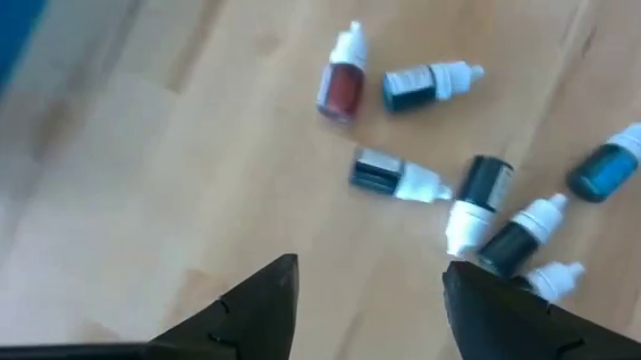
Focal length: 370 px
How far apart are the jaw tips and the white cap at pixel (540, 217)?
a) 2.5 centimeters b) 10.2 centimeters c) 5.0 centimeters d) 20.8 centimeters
b) 10.2 centimeters
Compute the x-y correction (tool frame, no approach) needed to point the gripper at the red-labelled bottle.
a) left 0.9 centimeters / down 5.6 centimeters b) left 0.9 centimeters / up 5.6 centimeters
b) left 0.9 centimeters / up 5.6 centimeters
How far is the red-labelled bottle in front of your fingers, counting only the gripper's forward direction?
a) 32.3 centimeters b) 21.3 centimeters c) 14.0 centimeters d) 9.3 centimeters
d) 9.3 centimeters
